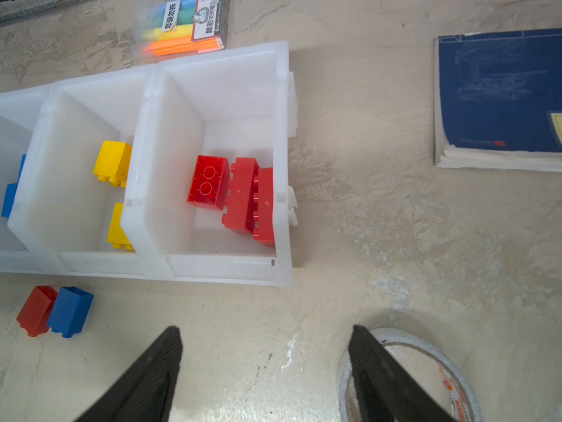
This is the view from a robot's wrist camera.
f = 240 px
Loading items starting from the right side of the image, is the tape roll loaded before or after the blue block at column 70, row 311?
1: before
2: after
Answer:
1
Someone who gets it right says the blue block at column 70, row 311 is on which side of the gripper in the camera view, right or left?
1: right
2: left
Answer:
2
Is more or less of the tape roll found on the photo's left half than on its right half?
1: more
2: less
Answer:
2
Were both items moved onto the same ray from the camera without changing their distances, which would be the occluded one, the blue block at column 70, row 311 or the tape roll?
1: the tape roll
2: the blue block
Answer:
2
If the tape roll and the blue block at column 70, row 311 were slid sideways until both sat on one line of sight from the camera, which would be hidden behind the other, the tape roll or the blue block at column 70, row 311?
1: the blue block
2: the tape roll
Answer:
1
